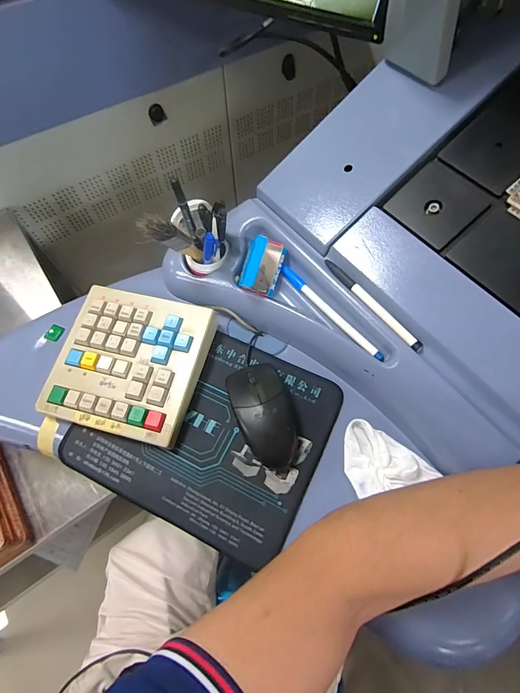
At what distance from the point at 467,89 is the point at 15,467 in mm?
705

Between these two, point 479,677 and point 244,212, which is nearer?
point 244,212

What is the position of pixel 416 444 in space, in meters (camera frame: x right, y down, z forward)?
(0.159, 0.100, 0.355)

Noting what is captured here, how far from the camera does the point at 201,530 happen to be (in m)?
0.34

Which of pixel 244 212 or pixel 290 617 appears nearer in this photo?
pixel 290 617

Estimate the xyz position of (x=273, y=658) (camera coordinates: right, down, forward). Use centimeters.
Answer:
(0.7, 16.9, 18.8)

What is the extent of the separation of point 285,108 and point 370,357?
0.79 meters

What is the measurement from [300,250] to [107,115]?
1.742ft

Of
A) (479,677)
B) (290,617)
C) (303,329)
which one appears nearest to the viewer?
(290,617)

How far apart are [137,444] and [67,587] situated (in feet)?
3.11

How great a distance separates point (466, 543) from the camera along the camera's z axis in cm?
21.8

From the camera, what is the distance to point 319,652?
0.20 metres

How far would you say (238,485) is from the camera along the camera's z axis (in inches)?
13.70

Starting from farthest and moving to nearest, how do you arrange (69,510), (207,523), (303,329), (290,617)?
(69,510) > (303,329) > (207,523) > (290,617)

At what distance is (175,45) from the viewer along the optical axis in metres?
0.60

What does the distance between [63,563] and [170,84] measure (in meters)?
0.89

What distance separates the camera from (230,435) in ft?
1.22

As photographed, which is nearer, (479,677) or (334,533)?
(334,533)

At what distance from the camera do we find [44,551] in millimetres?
591

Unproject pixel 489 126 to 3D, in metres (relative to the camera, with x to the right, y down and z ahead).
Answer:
(0.229, -0.220, 0.348)

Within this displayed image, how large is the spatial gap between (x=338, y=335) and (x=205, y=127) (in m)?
0.67

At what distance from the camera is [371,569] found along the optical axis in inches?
8.52

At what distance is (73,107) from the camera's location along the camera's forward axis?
0.60 m
